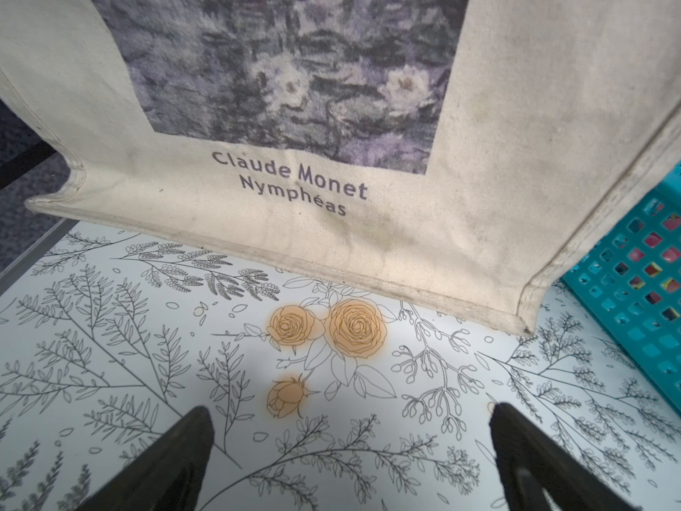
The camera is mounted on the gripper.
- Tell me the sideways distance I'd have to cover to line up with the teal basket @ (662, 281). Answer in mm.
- 189 millimeters right
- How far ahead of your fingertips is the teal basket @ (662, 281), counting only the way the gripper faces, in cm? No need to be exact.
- 8 centimeters
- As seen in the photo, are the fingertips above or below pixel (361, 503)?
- above
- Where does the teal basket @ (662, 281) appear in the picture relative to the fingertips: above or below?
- above
